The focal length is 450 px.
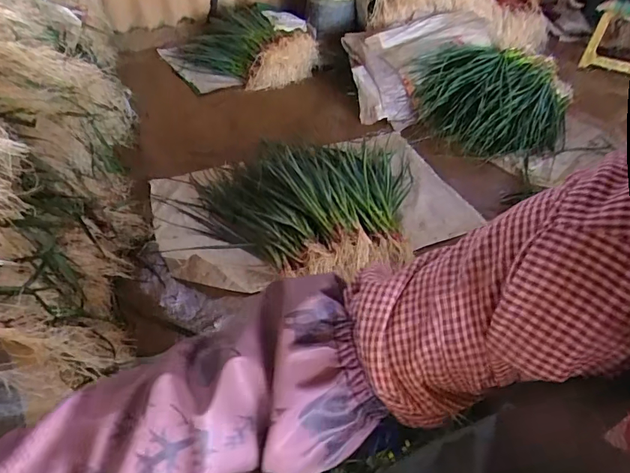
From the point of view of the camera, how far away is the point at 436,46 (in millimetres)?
1433

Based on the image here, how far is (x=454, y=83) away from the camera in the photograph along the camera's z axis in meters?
1.357

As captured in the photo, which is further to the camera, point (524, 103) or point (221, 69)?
point (221, 69)

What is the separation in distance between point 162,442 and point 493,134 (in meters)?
1.288

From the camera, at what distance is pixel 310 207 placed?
1049 millimetres

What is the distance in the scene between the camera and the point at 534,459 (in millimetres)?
398

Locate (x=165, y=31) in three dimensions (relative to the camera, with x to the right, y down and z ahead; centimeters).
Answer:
(-67.0, -91.5, 200.6)

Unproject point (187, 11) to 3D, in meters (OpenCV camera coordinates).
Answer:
(-0.655, -1.157, 2.307)

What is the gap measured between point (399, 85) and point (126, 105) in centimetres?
85.6

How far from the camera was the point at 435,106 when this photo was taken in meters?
1.390

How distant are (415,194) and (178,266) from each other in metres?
0.641

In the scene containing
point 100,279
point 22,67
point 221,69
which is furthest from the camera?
point 221,69

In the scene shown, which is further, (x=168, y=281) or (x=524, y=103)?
(x=524, y=103)

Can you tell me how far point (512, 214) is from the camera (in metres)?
0.236

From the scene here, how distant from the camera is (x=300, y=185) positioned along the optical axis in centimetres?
108.9

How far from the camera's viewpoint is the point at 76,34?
3.891 feet

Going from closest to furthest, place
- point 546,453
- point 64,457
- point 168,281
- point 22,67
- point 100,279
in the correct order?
point 64,457, point 546,453, point 22,67, point 100,279, point 168,281

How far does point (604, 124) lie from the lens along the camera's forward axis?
4.590ft

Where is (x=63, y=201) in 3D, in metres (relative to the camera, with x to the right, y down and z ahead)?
(-0.483, -0.067, 0.860)

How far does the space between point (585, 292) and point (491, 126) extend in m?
1.237

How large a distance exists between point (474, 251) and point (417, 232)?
2.918 feet

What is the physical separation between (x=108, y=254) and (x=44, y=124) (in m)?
0.315

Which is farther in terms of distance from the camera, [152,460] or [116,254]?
[116,254]
